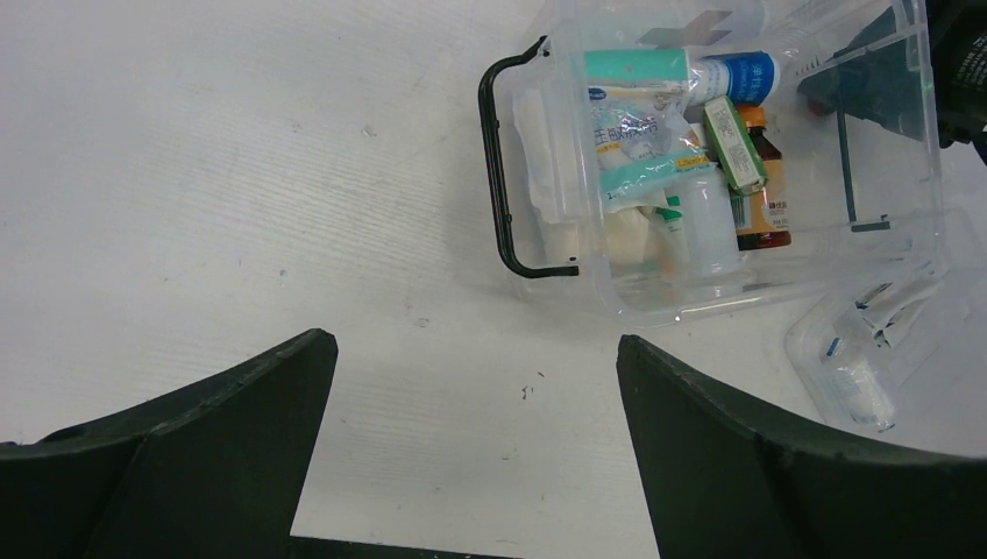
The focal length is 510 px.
Q: how far are the fingertips from the brown bottle? No need to be exact. Tell me briefly.
Looks like 269 millimeters.
